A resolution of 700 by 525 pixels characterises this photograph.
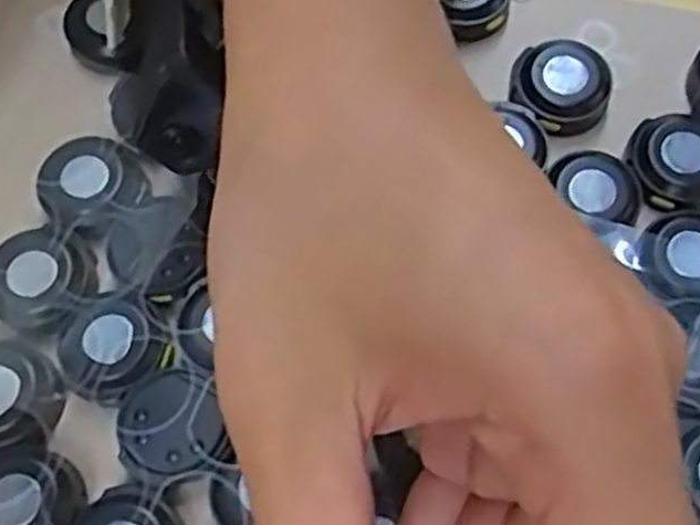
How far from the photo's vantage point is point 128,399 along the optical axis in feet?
0.785

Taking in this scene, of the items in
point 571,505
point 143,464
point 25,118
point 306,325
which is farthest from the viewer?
point 25,118

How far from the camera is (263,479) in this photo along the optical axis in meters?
0.134

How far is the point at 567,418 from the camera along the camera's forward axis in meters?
0.107

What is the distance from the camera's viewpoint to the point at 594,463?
0.106 m

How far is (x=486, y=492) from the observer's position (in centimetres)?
14.4

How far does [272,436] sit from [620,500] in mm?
53

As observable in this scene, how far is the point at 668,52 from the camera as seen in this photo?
0.283 m

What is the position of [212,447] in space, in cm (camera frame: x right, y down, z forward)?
(-3.6, 4.8, 23.2)

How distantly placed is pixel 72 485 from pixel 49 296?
0.171 ft

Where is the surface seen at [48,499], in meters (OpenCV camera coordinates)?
(-0.077, 0.060, 0.230)

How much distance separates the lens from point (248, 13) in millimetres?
151

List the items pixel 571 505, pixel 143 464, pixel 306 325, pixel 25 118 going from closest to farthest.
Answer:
pixel 571 505, pixel 306 325, pixel 143 464, pixel 25 118

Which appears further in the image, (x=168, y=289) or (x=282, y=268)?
(x=168, y=289)

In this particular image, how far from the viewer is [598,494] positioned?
0.347 ft

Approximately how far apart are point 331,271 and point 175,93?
102 mm

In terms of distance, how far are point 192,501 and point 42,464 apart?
0.040m

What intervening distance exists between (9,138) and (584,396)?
241 millimetres

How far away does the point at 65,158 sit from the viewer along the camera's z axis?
0.265 metres

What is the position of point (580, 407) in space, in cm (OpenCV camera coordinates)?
(2.8, 1.8, 10.6)

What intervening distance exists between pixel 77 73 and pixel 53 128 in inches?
0.77

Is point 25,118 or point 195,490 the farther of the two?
point 25,118
